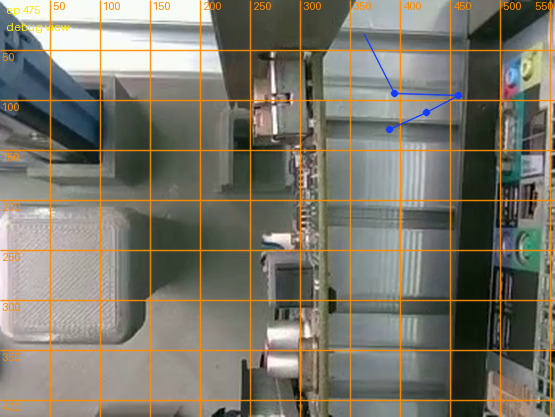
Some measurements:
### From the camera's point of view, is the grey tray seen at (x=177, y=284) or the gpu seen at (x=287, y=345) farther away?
The grey tray

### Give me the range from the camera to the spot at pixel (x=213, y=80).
10.3 in

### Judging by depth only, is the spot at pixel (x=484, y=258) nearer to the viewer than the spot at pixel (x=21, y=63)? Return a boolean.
False

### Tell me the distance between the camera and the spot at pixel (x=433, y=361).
10.5 in

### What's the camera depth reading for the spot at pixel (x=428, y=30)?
10.7 in

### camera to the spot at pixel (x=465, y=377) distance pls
9.9 in

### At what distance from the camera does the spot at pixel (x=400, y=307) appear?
10.5 in

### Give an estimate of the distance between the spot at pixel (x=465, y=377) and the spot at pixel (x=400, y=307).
1.6 in

